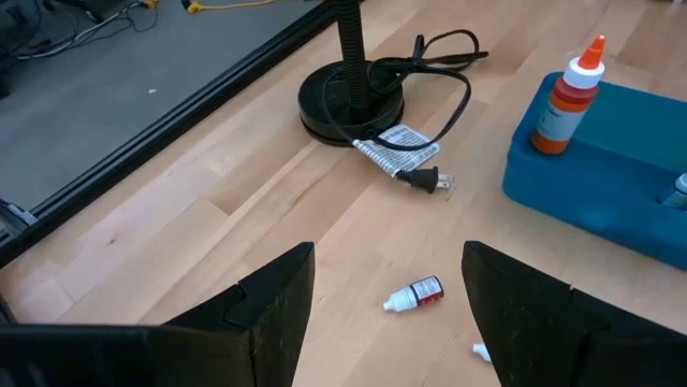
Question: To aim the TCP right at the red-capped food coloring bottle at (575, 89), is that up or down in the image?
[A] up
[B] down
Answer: A

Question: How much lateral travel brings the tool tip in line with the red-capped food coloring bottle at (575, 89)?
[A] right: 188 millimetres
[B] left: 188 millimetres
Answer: A

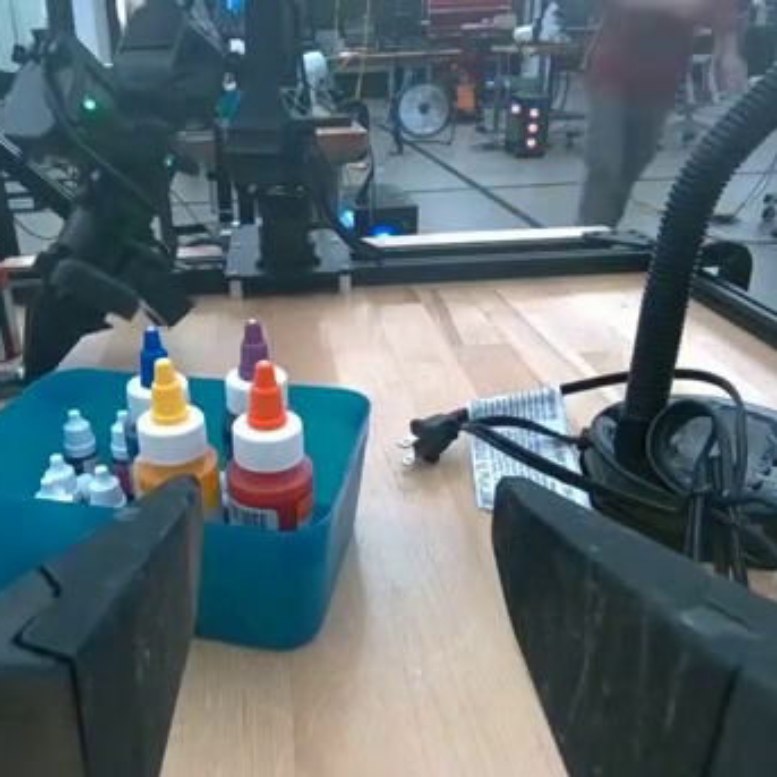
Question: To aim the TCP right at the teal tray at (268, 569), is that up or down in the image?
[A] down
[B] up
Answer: A

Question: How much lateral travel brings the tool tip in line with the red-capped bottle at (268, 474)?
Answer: left: 16 millimetres

